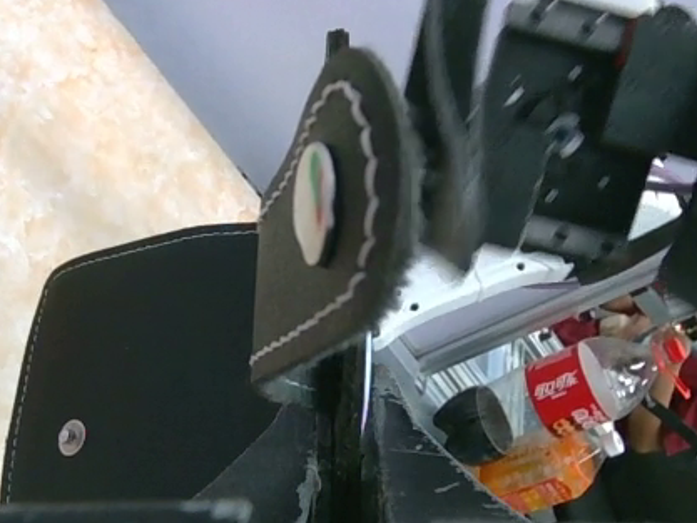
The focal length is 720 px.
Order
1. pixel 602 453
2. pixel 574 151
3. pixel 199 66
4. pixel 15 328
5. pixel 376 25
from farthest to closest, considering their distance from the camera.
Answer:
pixel 602 453 > pixel 199 66 > pixel 376 25 > pixel 15 328 > pixel 574 151

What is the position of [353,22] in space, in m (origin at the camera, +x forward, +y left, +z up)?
(0.831, -0.006, 0.272)

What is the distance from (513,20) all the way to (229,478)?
23.6 cm

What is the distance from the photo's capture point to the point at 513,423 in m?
0.995

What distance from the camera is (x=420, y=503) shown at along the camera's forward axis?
0.251ft

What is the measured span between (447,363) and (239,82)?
0.478 metres

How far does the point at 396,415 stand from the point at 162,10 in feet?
2.808

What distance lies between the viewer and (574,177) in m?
0.294

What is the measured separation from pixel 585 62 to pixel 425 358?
78.4 centimetres

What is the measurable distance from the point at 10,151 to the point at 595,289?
2.274 ft

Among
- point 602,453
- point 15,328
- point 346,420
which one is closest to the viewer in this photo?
point 346,420

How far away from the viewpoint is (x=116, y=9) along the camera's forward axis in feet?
2.884

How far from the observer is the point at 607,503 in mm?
2664

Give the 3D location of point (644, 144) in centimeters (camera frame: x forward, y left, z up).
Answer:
(27.6, -11.3, 4.5)

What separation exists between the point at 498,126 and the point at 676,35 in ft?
0.234

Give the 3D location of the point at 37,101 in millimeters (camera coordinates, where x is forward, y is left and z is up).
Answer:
(654, 281, 145)

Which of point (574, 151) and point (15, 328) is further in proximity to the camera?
point (15, 328)

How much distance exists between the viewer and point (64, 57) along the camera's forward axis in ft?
2.331

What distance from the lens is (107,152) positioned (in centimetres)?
70.1

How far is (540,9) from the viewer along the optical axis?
0.273 meters

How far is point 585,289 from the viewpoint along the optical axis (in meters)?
0.929

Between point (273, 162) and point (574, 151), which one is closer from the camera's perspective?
point (574, 151)

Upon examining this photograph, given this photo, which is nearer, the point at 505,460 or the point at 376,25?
the point at 376,25
